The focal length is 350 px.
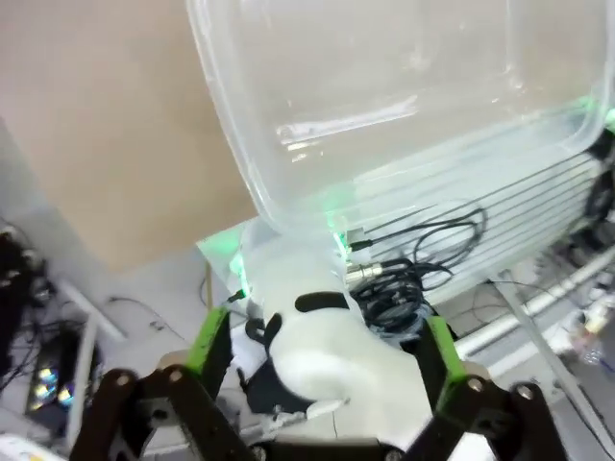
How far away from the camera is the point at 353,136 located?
0.34 meters

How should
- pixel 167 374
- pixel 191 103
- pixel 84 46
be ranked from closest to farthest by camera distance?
pixel 167 374, pixel 84 46, pixel 191 103

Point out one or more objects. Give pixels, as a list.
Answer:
- clear tub (405,85)

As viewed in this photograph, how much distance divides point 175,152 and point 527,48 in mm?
430

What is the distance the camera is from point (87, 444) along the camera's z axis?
0.07 m

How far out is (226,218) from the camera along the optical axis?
1.123 ft

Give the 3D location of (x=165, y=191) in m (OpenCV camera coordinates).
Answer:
(-0.123, -0.043, 0.303)

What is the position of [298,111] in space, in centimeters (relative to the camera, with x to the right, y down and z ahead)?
(-0.1, -11.6, 30.5)

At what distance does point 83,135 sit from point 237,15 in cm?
16.1

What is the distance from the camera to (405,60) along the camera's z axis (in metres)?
0.31

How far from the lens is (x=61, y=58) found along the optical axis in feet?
0.66

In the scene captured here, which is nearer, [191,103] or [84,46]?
[84,46]

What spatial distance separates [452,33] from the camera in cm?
30.4

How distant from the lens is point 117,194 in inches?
11.23

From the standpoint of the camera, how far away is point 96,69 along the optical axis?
0.22 meters

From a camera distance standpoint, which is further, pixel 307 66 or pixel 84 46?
pixel 307 66

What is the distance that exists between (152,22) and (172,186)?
14.8 centimetres

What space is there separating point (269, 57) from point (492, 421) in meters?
0.29
